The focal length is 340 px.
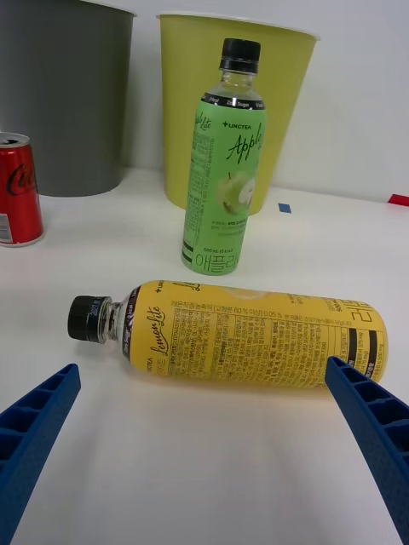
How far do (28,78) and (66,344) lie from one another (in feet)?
1.088

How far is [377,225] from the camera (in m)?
0.539

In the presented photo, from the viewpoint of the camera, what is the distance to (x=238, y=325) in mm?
205

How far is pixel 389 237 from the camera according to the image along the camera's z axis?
1.643ft

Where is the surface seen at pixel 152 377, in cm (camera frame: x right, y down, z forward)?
(-3.6, 7.4, 23.5)

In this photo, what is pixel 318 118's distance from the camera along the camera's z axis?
570 millimetres

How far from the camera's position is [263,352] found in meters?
0.205

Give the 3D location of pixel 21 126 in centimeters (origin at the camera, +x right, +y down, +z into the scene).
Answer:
(-23.3, -18.9, 42.6)

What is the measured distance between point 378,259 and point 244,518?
367 mm

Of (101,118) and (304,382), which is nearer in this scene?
(304,382)

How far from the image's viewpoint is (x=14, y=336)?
0.251 metres

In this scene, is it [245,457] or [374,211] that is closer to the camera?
[245,457]

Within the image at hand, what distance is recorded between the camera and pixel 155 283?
0.726ft

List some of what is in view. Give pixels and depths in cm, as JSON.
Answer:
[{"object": "light green bin", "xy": [179, 111], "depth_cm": 41.9}, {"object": "red can", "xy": [16, 200], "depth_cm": 32.7}, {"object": "yellow bottle", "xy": [247, 334], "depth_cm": 20.4}, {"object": "green bottle", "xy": [222, 169], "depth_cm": 28.8}, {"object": "gray bin", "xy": [64, 94], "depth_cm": 40.7}]

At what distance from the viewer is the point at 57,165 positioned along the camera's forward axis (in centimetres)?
45.3

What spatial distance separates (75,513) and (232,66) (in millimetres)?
309

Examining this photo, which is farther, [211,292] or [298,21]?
[298,21]

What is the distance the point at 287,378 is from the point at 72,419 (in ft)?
0.446
